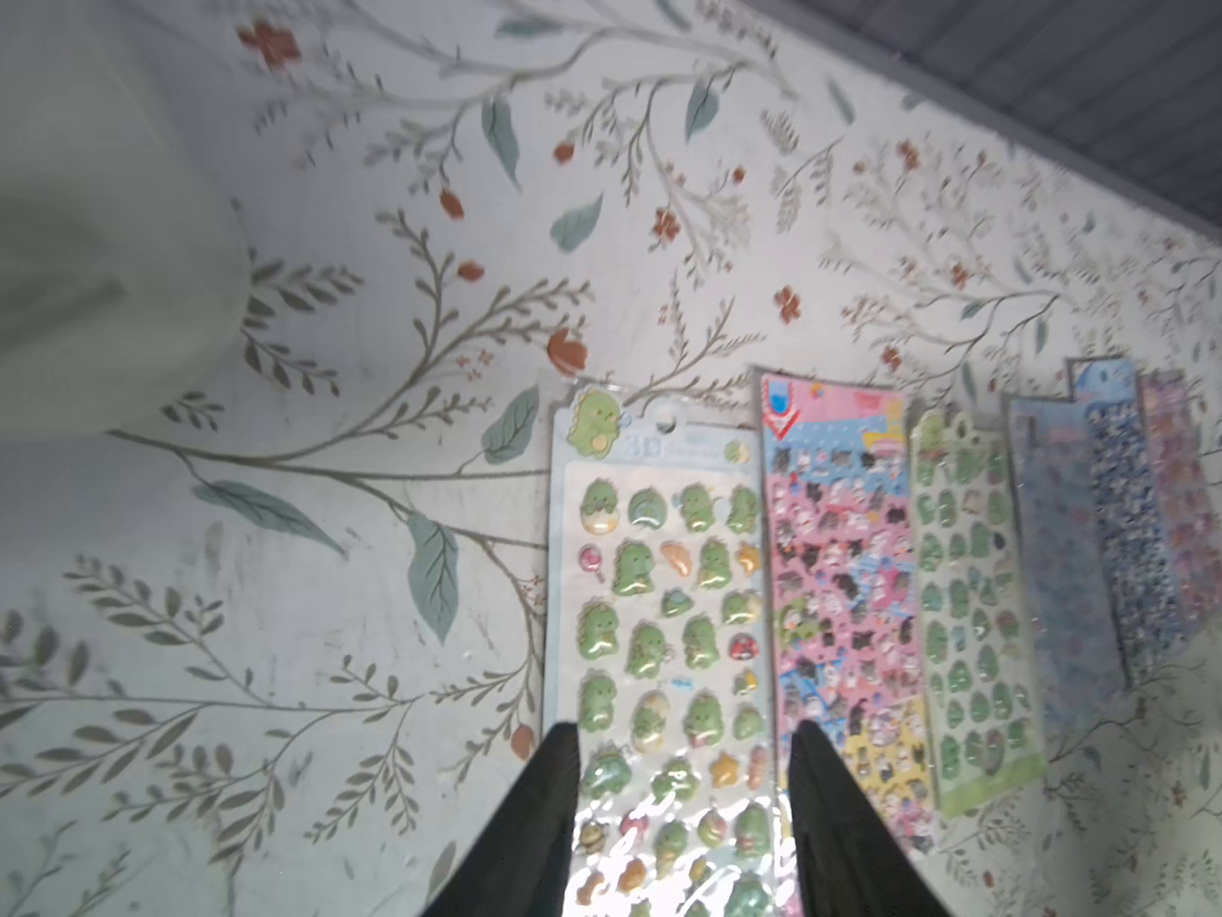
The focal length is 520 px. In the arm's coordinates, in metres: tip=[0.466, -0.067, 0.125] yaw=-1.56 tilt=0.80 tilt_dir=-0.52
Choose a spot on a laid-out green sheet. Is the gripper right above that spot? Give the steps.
Laid-out green sheet: pixel (663, 571)
Where the gripper would land: (550, 664)
Offset right in the image ~ 0.043 m
Offset up in the image ~ 0.030 m
Image right, in the arm's axes = (cos(yaw), sin(yaw)) = (cos(-1.56), sin(-1.56)) = (0.011, -1.000)
Image up, in the arm's axes = (-sin(yaw), cos(yaw)) = (1.000, 0.011)
Move = offset right * image right + offset up * image up = 0.043 * (0.011, -1.000) + 0.030 * (1.000, 0.011) = (0.030, -0.043) m
New position = tip + move = (0.466, -0.067) + (0.030, -0.043) = (0.496, -0.110) m
Distance to move = sqrt(0.030**2 + (-0.043)**2) = 0.052 m
Lined up (within 0.02 m)? 0.052 >= 0.02, so no
